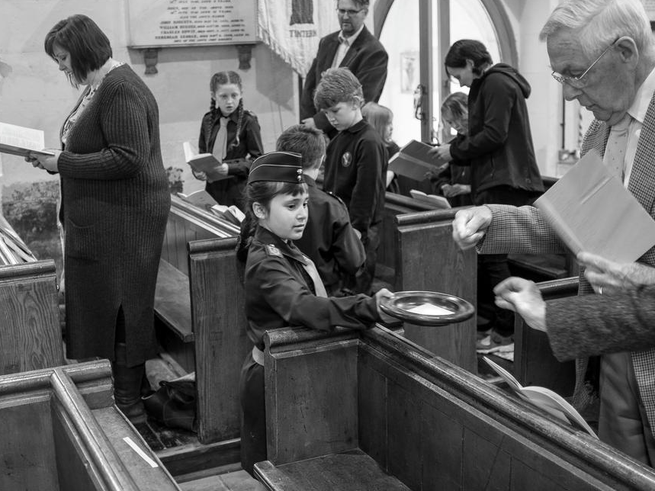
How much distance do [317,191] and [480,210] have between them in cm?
110

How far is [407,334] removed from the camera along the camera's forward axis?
3.67 meters

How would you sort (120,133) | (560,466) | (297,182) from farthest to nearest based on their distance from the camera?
(120,133) > (297,182) > (560,466)

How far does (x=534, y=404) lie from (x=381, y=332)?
1.84ft

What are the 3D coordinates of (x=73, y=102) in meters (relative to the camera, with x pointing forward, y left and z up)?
(5.54, 1.57, 0.88)

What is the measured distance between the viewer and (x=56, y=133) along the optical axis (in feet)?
18.3

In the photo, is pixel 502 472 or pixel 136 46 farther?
pixel 136 46

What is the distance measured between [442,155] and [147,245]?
1.77 m

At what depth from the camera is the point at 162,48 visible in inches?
229

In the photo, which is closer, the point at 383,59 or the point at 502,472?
the point at 502,472

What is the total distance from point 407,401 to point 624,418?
1.93ft

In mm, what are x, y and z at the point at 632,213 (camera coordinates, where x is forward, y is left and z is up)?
(1733, -578, 61)

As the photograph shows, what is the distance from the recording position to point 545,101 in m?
8.06

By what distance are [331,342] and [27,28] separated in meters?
3.82

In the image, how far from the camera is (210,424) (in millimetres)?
3577

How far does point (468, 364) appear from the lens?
3966 mm

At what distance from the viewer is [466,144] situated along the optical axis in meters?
4.45

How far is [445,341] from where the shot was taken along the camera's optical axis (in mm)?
3850

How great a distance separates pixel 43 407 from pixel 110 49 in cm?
174

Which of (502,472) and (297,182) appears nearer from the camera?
(502,472)

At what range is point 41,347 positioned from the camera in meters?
3.07

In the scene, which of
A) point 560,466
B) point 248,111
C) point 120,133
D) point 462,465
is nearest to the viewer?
point 560,466

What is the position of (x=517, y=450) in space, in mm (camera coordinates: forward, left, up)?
(1866, -389, -421)
